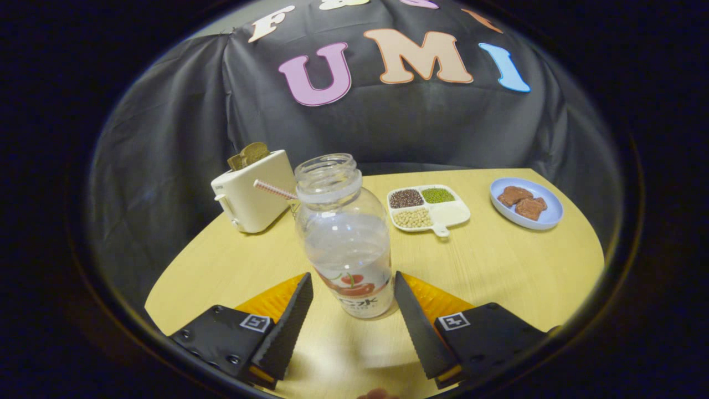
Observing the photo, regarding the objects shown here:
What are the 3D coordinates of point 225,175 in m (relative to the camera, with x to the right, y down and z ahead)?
(-0.315, -0.083, 0.338)

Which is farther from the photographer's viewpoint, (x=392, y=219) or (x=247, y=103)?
(x=247, y=103)

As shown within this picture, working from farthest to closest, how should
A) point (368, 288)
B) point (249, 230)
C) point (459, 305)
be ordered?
1. point (249, 230)
2. point (368, 288)
3. point (459, 305)

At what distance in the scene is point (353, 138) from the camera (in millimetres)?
647

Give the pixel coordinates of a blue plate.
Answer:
(548, 219)

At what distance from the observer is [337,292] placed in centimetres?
13.6

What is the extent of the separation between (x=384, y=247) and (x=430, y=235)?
7.98 inches

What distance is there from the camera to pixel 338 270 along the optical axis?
0.112m

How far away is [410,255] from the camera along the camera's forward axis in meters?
0.258

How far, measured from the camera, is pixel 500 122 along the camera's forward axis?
433 millimetres

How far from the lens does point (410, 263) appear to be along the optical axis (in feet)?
0.800

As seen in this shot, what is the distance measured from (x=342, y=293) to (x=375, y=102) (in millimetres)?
644

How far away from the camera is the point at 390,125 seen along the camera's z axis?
57.9 centimetres

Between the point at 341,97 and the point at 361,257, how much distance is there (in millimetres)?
662

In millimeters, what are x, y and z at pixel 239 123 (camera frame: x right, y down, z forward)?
(-602, -480, 677)

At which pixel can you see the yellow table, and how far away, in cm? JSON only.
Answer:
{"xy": [498, 266], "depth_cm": 19.2}

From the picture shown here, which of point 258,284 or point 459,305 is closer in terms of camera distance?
point 459,305

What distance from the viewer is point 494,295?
0.505 ft

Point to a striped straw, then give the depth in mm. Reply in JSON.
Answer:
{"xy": [274, 190], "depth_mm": 263}

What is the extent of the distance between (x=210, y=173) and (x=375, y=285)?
0.932 metres
